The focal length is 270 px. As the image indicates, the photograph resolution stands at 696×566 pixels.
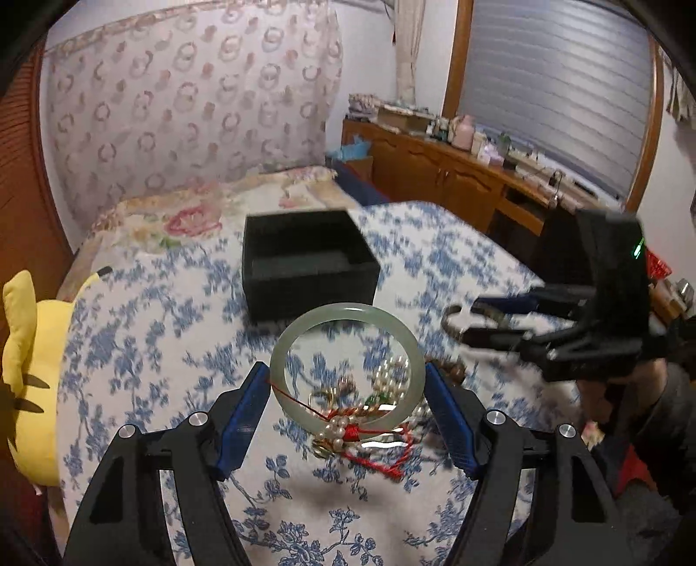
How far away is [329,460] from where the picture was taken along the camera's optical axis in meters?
0.17

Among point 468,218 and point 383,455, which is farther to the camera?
point 468,218

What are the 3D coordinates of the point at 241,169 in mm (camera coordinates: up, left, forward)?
(997, 835, 1822)

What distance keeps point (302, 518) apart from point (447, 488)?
0.11m

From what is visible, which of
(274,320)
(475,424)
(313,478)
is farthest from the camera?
(274,320)

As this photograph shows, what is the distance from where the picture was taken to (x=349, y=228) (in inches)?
12.91

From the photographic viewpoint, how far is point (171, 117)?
1227 millimetres

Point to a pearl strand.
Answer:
(393, 374)

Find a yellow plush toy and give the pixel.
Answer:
(31, 370)

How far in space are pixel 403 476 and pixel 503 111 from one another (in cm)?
205.0

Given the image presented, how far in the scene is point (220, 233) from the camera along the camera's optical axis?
2.896 ft

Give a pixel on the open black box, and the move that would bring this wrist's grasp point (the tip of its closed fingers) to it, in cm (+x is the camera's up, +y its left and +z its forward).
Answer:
(309,278), offset (5.0, 3.4, 10.5)

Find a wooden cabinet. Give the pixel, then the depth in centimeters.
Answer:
[457,183], 135.6 centimeters

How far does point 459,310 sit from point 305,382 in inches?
6.01

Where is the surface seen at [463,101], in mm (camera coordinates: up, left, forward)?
(1460, -866, 1469)

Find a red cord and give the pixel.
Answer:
[392, 473]

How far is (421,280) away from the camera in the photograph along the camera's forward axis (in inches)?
13.14

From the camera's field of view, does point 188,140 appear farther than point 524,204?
Yes

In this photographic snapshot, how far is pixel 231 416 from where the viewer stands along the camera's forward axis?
0.246ft

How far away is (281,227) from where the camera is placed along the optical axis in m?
0.32

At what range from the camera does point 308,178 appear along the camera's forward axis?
1.30 meters

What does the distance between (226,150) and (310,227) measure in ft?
6.12

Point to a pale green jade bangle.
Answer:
[348, 310]
